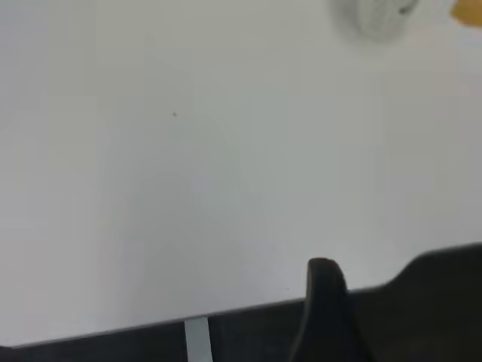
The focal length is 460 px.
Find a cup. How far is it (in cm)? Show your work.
Location: (373, 15)
Endpoints: (357, 20), (407, 20)
Apparent span = 407 - 357 = 50 px
Physical span ~ 6.0 cm
Distance = focal length * physical span / apparent span = 460 * 6.0 / 50 = 55.2 cm
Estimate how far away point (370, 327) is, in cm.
139.7
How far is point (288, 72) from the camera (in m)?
0.573
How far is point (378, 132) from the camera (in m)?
0.534
